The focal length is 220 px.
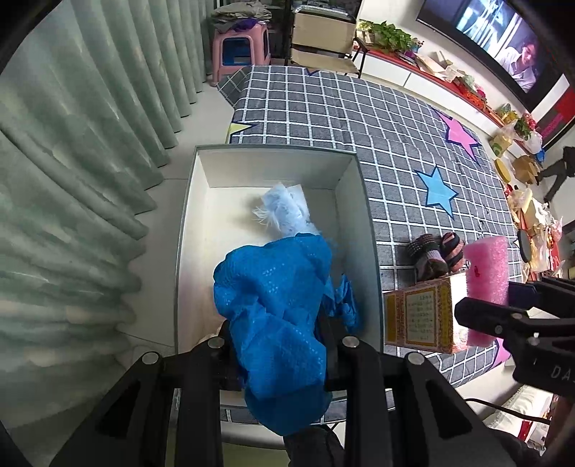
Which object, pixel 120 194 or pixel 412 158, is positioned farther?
pixel 120 194

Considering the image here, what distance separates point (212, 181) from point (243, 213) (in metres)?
0.068

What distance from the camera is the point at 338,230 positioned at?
0.321 meters

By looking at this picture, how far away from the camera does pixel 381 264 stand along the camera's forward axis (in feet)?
1.034

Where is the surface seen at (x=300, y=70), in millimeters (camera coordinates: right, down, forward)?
(48, -447, 433)

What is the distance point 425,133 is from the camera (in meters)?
0.430

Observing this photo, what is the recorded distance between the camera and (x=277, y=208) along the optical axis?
0.281 metres

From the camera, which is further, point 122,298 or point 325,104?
point 122,298

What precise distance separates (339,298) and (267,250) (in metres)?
0.159

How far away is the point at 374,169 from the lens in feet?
1.204

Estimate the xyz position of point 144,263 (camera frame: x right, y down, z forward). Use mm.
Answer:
(-588, 81, 810)

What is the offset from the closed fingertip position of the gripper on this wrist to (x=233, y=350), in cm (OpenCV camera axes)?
(-1.8, 0.4, -5.7)

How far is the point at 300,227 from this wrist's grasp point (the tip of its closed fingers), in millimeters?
161

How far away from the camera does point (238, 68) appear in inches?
40.51

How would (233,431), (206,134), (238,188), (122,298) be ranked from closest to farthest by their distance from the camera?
(238,188) → (233,431) → (122,298) → (206,134)

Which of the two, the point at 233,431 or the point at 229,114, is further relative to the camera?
the point at 229,114

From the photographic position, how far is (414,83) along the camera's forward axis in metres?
1.204

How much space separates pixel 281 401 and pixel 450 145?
2.218 feet

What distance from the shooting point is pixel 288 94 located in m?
0.405

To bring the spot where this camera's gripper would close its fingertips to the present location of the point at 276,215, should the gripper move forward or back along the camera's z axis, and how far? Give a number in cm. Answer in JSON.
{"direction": "forward", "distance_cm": 15.1}

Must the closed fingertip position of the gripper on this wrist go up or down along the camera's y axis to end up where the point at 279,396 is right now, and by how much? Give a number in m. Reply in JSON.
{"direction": "down", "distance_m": 0.020}

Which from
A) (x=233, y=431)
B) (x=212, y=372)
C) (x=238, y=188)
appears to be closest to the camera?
(x=212, y=372)

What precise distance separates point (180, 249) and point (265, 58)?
148.3 centimetres

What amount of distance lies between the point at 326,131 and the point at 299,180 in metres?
0.153

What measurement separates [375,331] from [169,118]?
117.6 centimetres

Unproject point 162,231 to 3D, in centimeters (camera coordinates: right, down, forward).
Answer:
(-51.9, -5.6, 85.7)

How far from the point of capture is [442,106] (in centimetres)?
131.4
